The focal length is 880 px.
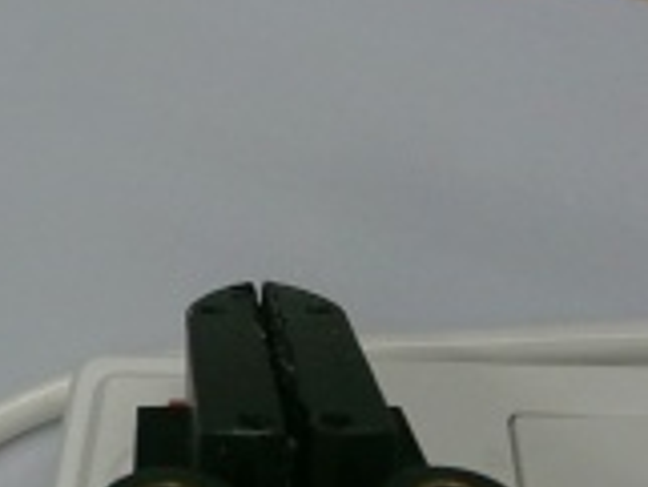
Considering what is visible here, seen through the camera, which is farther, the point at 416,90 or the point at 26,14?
the point at 26,14

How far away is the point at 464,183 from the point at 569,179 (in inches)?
0.82

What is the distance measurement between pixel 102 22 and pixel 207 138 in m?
0.06

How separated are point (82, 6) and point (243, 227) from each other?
3.72 inches

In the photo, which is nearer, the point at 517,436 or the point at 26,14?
the point at 517,436

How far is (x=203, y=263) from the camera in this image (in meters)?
0.17

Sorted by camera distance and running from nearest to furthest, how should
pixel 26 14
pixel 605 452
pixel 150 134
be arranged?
pixel 605 452, pixel 150 134, pixel 26 14

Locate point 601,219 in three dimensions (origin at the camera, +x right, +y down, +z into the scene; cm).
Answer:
(5.3, -0.4, 18.2)

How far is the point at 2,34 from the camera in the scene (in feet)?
0.74

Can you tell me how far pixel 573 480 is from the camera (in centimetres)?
11.5

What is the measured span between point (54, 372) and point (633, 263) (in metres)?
0.11

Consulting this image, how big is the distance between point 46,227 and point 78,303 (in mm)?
23

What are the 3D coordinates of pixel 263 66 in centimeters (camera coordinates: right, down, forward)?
(-1.5, -4.3, 21.5)

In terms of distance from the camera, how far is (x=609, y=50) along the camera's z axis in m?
0.22

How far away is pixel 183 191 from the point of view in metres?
0.19

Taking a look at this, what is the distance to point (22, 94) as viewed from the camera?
0.21 m

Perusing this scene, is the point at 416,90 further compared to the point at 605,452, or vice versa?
the point at 416,90

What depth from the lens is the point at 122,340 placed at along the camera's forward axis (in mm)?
159

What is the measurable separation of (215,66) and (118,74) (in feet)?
0.08

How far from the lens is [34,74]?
8.36 inches

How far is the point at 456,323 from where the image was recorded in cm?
16.4

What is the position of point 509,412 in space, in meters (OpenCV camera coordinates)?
(0.024, 0.023, 0.122)

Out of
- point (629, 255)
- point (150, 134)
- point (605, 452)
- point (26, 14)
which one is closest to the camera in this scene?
point (605, 452)
